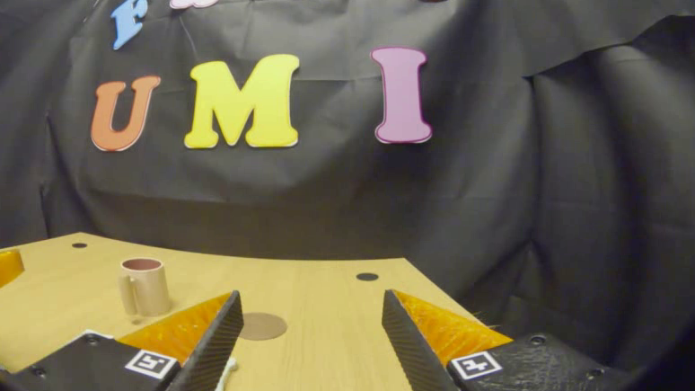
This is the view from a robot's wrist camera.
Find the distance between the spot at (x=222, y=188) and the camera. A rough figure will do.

77 cm

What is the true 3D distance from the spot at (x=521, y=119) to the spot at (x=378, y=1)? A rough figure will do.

64 cm

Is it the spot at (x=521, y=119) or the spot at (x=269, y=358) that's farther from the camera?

the spot at (x=521, y=119)

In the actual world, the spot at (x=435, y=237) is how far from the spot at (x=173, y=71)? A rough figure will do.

105 cm

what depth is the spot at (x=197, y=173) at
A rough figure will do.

77 cm

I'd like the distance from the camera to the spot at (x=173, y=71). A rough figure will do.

76 cm

